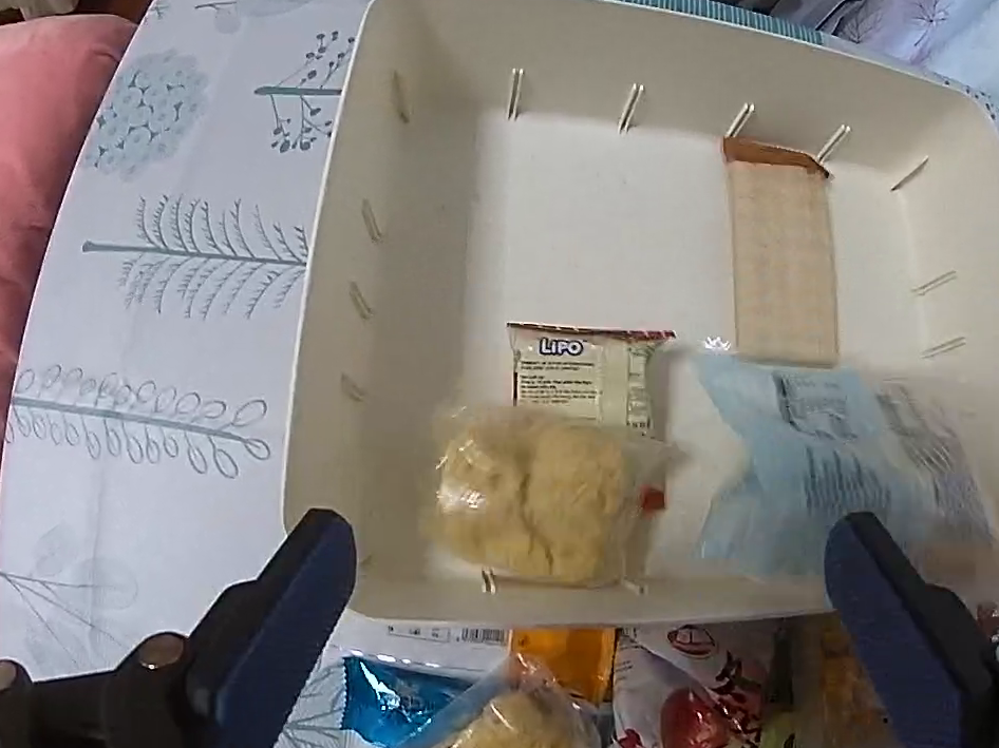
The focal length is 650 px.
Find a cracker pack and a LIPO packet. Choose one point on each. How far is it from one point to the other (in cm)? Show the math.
Cracker pack: at (784, 264), depth ≈ 31.9 cm
LIPO packet: at (588, 369), depth ≈ 28.0 cm
Offset in the image plane ≈ 11.2 cm
Depth offset = 31.9 − 28.0 = 3.9 cm
Total distance = √(offset in the image plane² + depth offset²) = √(11.2² + 3.9²) = 11.9 cm
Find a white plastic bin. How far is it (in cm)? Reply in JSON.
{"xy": [335, 285], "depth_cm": 22.8}
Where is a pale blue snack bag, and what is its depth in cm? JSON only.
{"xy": [831, 464], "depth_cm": 23.9}
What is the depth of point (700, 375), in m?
0.299
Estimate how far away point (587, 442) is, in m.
0.259
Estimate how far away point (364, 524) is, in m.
0.257
